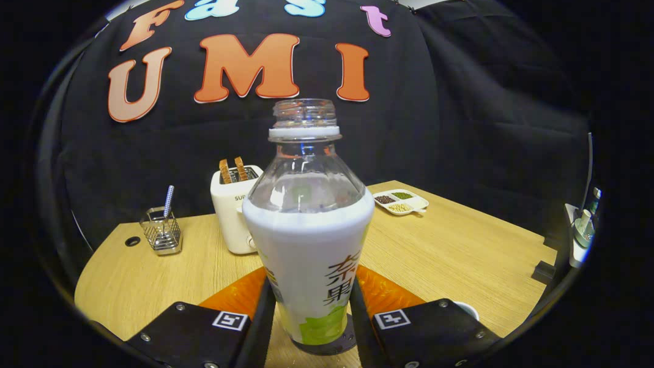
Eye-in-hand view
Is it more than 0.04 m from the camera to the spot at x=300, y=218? yes
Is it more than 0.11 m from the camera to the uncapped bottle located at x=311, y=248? no
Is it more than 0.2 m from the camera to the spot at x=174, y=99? yes
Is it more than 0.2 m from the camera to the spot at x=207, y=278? yes
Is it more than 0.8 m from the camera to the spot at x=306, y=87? no
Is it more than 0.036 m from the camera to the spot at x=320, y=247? yes
